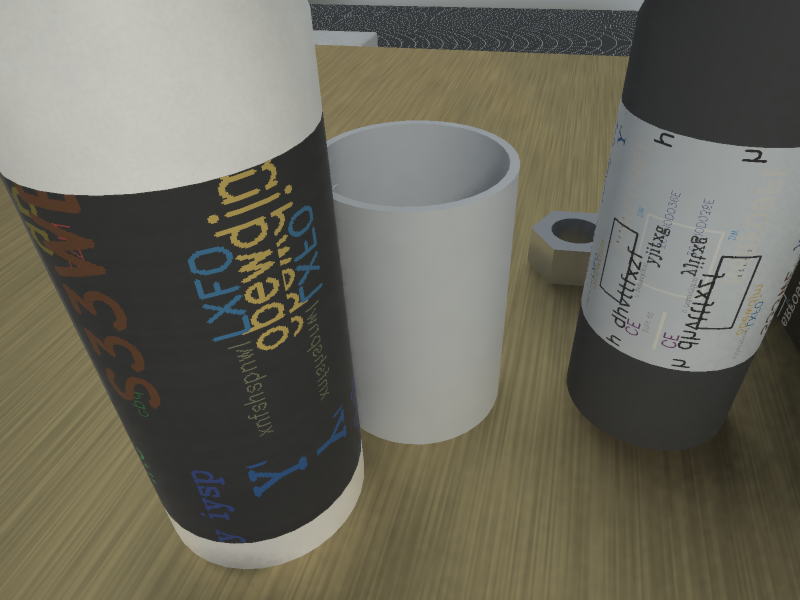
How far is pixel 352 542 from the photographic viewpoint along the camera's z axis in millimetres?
186

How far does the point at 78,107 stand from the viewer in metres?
0.09

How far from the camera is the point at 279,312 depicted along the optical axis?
0.13 m

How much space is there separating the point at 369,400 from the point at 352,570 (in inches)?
2.20

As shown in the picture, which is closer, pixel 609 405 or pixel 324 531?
pixel 324 531

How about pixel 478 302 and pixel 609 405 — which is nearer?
pixel 478 302

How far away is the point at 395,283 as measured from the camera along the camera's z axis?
172 millimetres

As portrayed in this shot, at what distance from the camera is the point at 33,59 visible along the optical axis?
0.09m

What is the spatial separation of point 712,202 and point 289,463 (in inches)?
5.18

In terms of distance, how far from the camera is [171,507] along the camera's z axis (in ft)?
0.56

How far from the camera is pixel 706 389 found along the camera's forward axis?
0.627 ft

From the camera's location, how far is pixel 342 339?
0.16 meters

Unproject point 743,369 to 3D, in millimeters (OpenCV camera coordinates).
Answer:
(114, 23, 193)

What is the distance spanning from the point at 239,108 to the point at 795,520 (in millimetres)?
206

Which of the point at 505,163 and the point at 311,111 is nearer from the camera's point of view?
the point at 311,111

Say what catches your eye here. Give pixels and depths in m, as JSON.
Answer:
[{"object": "mug", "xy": [424, 271], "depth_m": 0.168}]

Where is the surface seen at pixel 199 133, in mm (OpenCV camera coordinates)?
(-34, -29, 100)

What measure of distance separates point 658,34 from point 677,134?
0.98 inches
